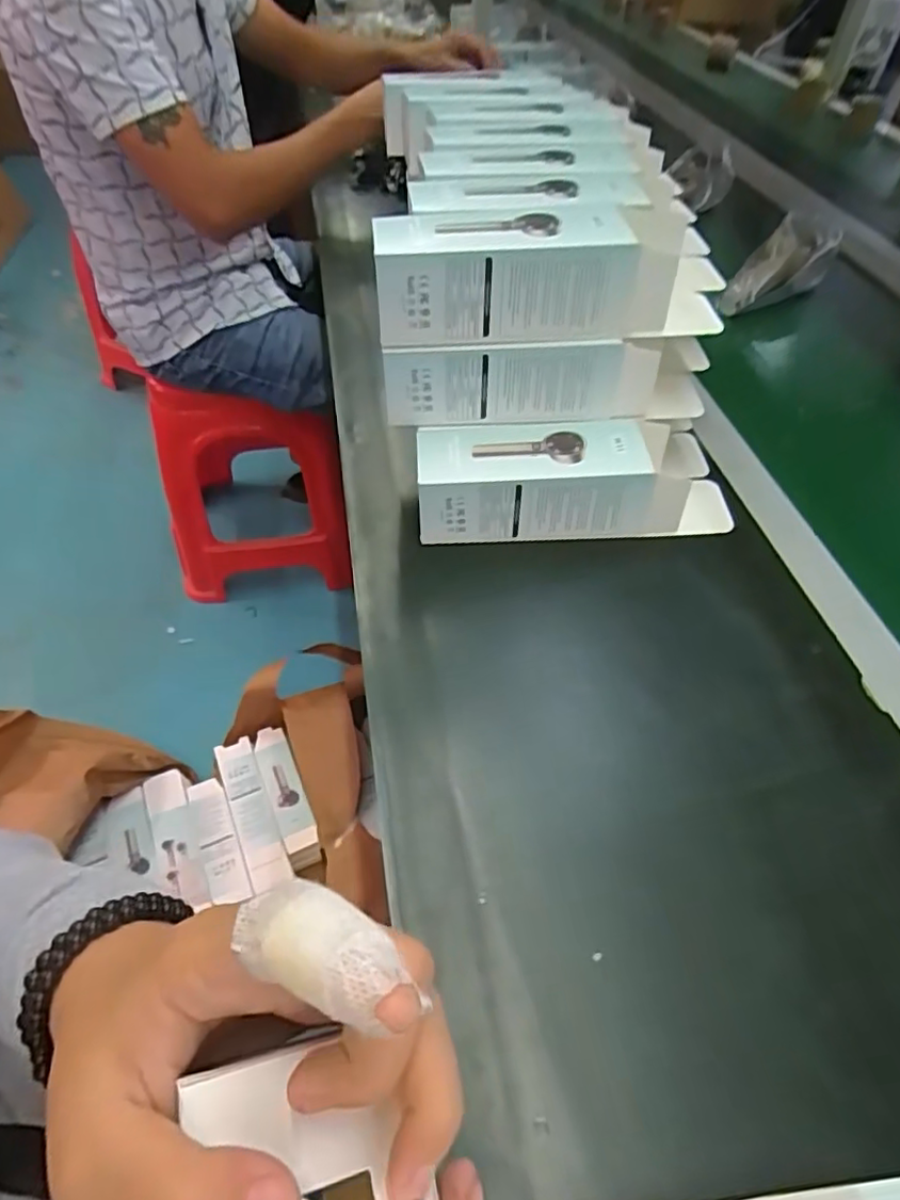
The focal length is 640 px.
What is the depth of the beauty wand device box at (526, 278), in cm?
42.2
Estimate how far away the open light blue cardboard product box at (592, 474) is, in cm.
46.9
